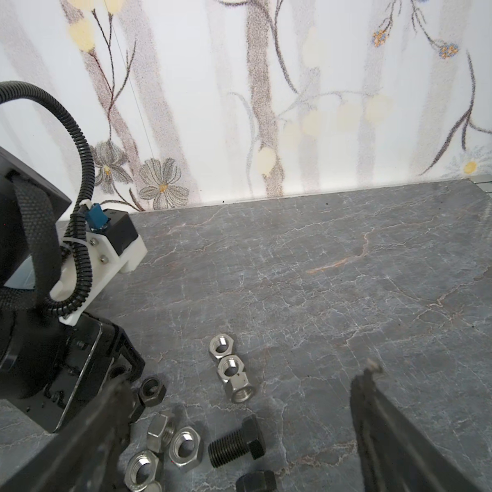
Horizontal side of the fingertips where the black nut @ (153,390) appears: left
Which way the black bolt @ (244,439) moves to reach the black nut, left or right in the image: left.
